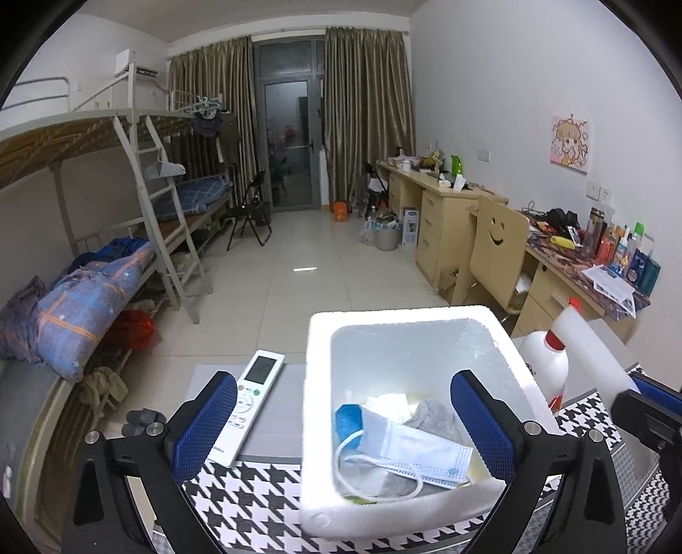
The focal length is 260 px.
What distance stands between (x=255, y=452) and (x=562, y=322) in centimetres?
36.5

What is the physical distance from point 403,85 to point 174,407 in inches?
159.35

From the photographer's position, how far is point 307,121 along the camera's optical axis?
293.7cm

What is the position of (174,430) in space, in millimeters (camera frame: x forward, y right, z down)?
(64, -55, 43)

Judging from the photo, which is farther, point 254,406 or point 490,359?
point 254,406

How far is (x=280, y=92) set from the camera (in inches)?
104.63

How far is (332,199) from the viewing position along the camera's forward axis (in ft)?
11.144

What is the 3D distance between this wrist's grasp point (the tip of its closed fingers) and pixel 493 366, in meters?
0.146

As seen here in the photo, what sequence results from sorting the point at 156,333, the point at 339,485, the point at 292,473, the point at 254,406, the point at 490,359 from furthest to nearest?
the point at 156,333 → the point at 254,406 → the point at 292,473 → the point at 490,359 → the point at 339,485

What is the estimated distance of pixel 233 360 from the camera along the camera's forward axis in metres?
1.347

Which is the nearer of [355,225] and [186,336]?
[186,336]

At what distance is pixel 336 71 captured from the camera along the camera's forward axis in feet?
7.941

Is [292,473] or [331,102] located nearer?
[292,473]

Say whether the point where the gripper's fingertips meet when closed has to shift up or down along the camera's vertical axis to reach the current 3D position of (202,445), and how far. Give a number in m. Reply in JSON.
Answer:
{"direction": "down", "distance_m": 0.018}

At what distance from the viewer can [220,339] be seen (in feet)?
4.869

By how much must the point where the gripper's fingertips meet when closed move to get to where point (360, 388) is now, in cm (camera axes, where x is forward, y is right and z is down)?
(13.3, 1.9, 6.1)

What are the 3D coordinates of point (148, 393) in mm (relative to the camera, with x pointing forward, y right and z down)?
(1080, -1068, 534)

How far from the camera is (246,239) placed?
2.805 meters

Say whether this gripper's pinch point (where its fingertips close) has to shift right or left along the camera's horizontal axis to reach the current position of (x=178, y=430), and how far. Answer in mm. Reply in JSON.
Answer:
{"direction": "left", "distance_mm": 53}

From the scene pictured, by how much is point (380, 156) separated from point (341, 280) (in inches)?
84.99

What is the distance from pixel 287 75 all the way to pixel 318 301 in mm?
3130

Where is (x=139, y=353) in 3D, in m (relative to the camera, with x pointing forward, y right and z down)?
(1.318, -1.339, 0.369)

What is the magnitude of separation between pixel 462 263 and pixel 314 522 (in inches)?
59.29

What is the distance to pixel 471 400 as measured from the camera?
8.8 centimetres

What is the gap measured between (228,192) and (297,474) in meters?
3.352

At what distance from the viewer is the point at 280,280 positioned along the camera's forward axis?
80.60 inches

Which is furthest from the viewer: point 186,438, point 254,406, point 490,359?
point 254,406
